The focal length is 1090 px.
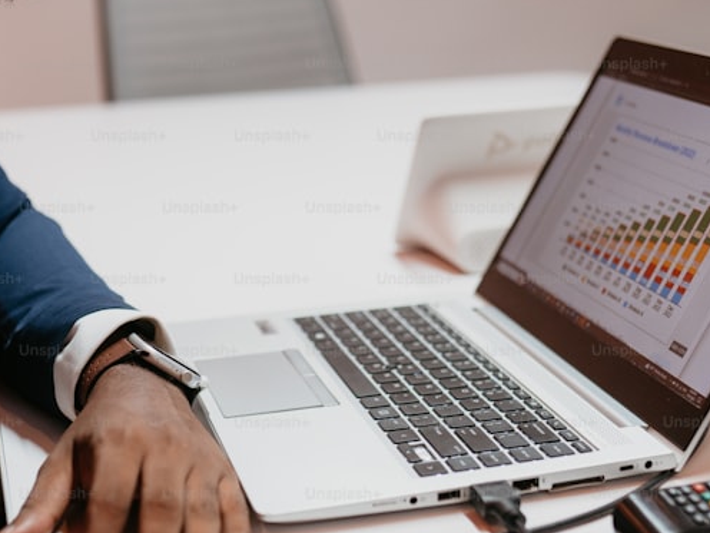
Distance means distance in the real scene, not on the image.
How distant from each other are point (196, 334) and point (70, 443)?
0.23m

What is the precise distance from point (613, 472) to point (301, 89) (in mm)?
1541

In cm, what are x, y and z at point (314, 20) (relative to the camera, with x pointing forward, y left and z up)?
(222, 8, 50)

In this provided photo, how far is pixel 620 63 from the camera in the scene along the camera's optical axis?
3.25 ft

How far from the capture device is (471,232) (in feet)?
3.63

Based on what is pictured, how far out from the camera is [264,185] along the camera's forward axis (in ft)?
4.75

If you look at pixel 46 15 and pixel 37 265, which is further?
pixel 46 15

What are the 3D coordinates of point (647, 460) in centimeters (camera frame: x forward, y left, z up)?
(71, -19, -13)

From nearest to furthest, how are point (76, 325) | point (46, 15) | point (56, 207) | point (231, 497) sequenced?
point (231, 497), point (76, 325), point (56, 207), point (46, 15)

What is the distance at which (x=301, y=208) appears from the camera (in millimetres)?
1349

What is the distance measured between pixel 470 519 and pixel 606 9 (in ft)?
10.2

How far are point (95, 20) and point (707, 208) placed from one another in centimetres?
254

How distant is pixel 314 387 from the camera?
2.69ft

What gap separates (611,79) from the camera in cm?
99

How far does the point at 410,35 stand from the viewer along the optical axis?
3.37 metres

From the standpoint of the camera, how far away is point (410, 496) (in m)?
0.66

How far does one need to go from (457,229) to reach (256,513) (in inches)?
20.7

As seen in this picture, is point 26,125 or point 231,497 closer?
point 231,497

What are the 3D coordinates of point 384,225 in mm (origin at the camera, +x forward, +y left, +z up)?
(1280, -34, 48)

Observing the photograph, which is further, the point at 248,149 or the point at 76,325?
the point at 248,149

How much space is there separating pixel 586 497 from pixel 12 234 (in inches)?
22.7

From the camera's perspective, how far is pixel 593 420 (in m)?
0.76

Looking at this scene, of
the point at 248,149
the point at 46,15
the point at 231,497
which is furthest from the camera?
the point at 46,15
